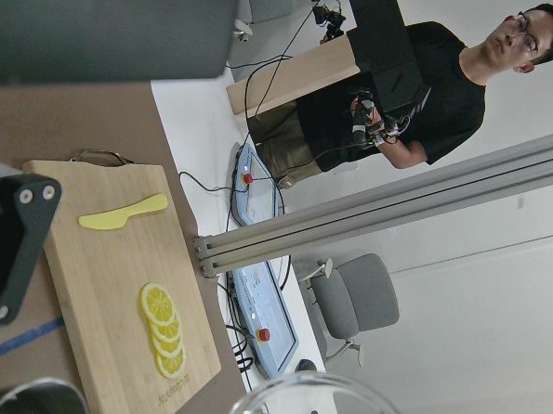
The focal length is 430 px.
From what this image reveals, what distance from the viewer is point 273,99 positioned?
1306mm

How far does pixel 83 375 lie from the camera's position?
440mm

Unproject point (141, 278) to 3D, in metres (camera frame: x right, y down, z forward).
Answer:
(-0.173, 0.091, 0.548)

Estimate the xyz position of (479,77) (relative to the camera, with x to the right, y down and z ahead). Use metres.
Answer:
(0.699, -0.448, 1.493)

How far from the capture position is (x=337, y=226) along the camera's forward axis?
62.8 cm

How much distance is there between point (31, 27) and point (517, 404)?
2.959 meters

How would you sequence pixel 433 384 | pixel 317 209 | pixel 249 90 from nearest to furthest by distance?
pixel 317 209 → pixel 249 90 → pixel 433 384

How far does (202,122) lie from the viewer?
3.661 ft

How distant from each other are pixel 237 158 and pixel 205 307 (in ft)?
2.017

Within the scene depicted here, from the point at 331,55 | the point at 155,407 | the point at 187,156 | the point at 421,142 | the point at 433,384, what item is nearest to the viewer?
the point at 155,407

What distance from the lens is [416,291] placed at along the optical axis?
250.5 cm

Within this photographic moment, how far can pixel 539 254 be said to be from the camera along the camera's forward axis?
2282 mm

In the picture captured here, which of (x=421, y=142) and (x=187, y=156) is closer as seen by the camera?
(x=187, y=156)

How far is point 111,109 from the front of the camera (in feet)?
2.034

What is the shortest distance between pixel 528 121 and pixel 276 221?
6.878 ft

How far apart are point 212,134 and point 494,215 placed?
1.804 metres

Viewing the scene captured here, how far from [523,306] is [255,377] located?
195.3 cm

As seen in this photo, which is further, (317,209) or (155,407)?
(317,209)

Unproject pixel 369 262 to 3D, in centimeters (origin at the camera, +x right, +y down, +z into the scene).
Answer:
(51.4, 30.7, 238.5)

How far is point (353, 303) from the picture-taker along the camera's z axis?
2.454 metres

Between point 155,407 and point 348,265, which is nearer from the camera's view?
point 155,407

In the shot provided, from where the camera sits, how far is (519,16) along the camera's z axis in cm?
134.1

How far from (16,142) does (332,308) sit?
2.140 metres
